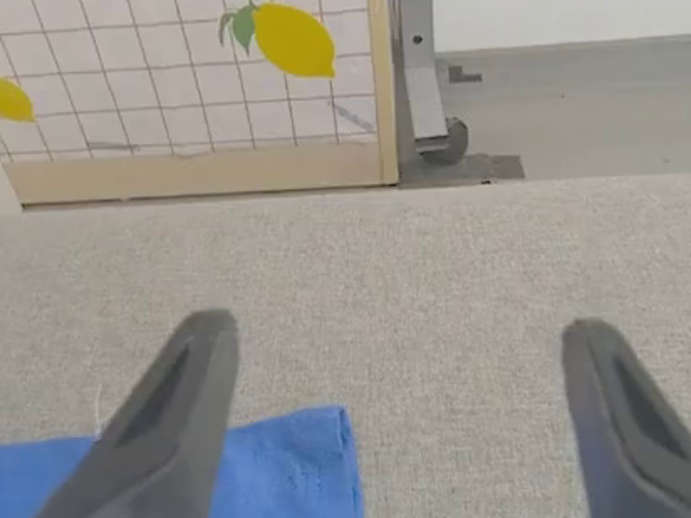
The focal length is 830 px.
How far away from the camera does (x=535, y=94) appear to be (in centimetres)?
109.8

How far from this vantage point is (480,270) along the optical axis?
1.244 feet

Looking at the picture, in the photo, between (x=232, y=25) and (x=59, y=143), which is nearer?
(x=232, y=25)

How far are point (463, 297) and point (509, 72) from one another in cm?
83.0

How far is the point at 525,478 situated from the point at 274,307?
13.6 cm

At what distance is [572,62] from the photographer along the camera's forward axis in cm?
113.0

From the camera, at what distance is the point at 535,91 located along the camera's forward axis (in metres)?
1.103

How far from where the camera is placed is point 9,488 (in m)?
0.303

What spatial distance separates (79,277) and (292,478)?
0.548ft

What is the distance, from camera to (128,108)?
953 mm

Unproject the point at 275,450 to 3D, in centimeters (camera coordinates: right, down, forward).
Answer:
(-2.5, 7.1, 30.5)

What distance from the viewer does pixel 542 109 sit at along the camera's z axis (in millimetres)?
1079

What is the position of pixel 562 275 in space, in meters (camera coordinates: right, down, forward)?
(0.099, 0.008, 0.372)

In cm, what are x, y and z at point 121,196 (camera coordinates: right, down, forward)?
(-27.7, -7.6, 104.4)

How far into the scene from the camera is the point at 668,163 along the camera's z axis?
0.978 metres

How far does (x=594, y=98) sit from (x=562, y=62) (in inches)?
2.69

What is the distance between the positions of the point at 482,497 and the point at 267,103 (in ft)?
2.354

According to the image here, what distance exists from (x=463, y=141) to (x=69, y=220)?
25.56 inches

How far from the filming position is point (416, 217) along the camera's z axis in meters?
0.422
